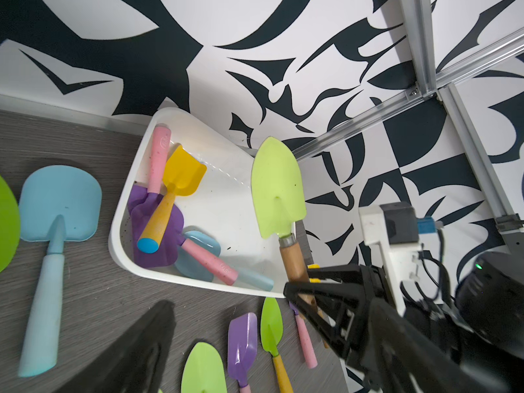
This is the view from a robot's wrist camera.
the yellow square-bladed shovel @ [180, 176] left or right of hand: Left
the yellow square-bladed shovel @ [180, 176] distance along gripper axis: 28.8 cm
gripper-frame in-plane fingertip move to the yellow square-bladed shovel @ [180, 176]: Left 14.9 cm and down 6.6 cm
